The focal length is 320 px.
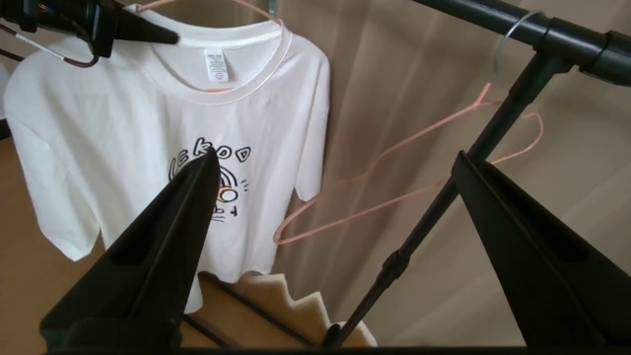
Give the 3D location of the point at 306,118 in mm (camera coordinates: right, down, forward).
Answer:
(-17, -116, 642)

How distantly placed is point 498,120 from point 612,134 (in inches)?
10.81

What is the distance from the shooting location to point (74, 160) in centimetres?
41.3

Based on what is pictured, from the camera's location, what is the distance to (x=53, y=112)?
374 millimetres

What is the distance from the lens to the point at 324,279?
1.217 metres

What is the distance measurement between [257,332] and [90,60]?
108.2cm

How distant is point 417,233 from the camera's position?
457mm

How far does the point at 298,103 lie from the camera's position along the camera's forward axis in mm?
611

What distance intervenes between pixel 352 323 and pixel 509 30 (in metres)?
0.637

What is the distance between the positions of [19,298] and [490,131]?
4.985 feet

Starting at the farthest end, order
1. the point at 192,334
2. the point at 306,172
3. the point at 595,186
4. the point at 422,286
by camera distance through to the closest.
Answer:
the point at 192,334 > the point at 422,286 > the point at 306,172 > the point at 595,186

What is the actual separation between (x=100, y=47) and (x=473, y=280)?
32.05 inches

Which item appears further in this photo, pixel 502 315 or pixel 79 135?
pixel 502 315

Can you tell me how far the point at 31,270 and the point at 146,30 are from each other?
1292 millimetres

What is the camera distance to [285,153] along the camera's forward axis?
685 millimetres

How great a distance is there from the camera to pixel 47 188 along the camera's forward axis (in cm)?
43.6

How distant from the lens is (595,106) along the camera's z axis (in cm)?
44.8

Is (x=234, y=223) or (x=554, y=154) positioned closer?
(x=554, y=154)

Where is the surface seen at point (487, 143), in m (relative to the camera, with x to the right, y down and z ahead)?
(0.181, -0.035, 0.336)

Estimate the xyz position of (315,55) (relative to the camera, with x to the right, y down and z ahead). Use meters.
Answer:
(0.002, -0.211, 0.561)

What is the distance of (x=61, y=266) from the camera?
1.213 metres

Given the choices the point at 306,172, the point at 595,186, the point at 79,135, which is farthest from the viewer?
the point at 306,172

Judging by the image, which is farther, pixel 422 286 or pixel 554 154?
pixel 422 286
